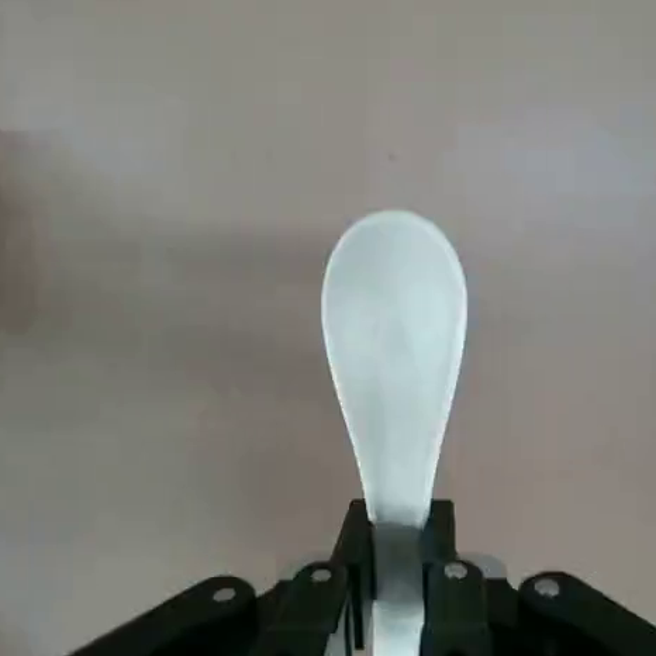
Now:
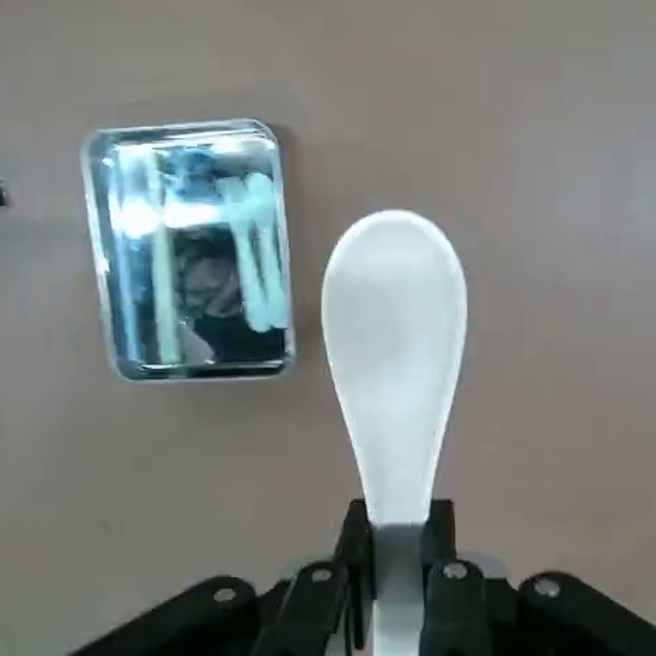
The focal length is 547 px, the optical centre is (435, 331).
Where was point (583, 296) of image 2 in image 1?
[313, 285]
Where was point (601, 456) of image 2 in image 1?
[327, 468]
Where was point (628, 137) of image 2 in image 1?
[374, 100]
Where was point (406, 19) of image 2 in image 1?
out of view
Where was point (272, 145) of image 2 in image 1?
out of view
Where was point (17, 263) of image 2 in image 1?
out of view
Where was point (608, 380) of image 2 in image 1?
hidden
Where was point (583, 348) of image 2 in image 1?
[311, 345]
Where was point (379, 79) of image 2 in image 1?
out of view
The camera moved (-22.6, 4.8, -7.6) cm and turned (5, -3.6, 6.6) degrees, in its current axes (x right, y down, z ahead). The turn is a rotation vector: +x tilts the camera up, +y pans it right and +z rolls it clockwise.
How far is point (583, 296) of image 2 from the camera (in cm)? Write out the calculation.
Same point in image 1: (313, 285)
Lens distortion: small
With the camera's turn undone = (313, 285) rotated by (-5, 3.6, -6.6) degrees = (347, 345)
Shift in x = 347 − 583 = -236 px
Pixels from centre = 347 − 435 = -88 px
Depth = (focal length × move right − pixels from centre × move ahead) ÷ shift = (547 × (-22.6) − (-88) × (-7.6)) ÷ (-236) = (-12362.2 − 668.8) ÷ (-236) = -13031 ÷ (-236) = 55.2 cm
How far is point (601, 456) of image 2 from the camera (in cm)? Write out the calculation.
Same point in image 1: (327, 468)
Lens distortion: small
With the camera's turn undone = (327, 468) rotated by (-5, 3.6, -6.6) degrees = (379, 528)
Shift in x = 379 − 601 = -222 px
Pixels from centre = 379 − 435 = -56 px
Depth = (focal length × move right − pixels from centre × move ahead) ÷ shift = (547 × (-22.6) − (-56) × (-7.6)) ÷ (-222) = (-12362.2 − 425.6) ÷ (-222) = -12787.8 ÷ (-222) = 57.6 cm
